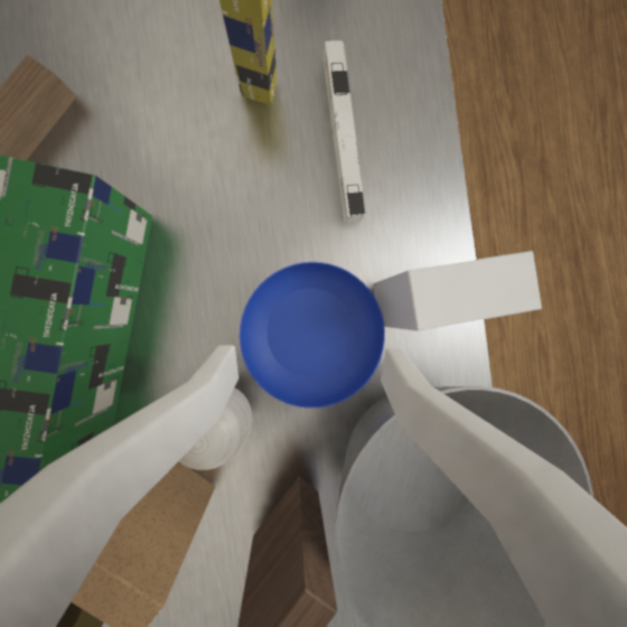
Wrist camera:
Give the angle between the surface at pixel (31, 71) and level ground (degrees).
0 degrees
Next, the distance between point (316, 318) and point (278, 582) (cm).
17.1 centimetres
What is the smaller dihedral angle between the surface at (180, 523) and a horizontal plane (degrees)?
90 degrees
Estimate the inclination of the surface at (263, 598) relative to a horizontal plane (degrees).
90 degrees
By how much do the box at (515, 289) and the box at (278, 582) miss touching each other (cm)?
15.0 centimetres
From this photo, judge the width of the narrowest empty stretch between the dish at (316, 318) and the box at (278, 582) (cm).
6.9 centimetres
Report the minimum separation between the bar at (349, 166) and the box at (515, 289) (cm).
5.7 centimetres
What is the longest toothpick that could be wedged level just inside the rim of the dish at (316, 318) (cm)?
11.2 centimetres
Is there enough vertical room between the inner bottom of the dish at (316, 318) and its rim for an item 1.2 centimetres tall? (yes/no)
Yes
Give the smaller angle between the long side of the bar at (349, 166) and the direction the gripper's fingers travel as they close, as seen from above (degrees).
81 degrees
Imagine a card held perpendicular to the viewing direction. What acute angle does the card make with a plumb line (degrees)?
84 degrees
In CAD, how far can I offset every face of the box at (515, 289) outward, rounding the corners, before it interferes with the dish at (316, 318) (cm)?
0.5 centimetres
